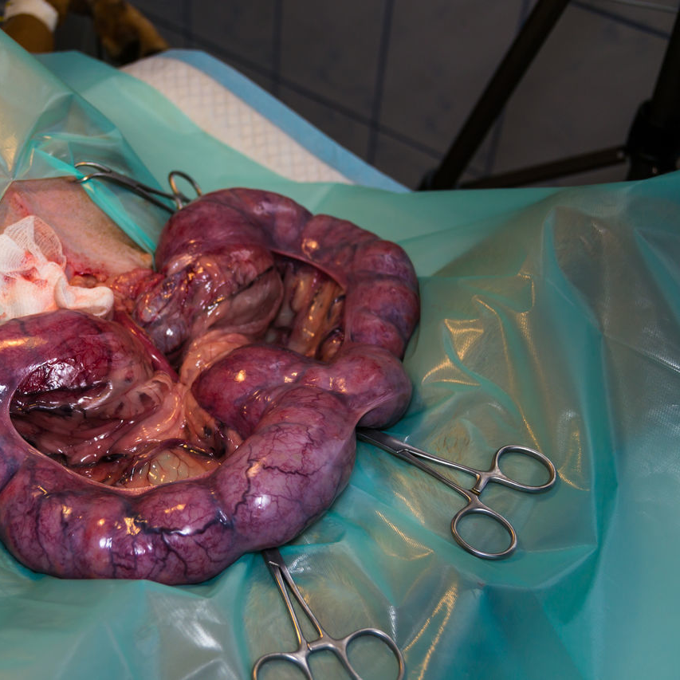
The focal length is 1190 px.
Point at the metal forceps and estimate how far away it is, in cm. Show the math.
Location: (474, 490)
Opposite edges: (358, 435), (548, 490)
Size in pixels = √((548 - 358)² + (490 - 435)²) = 198 px
Actual size ≈ 10.0 cm
Distance = focal length × actual size / size in pixels = 1190 × 10.0 / 198 = 60.1 cm
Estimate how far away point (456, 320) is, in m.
0.683
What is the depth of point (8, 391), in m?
0.603
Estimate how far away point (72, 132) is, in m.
0.759
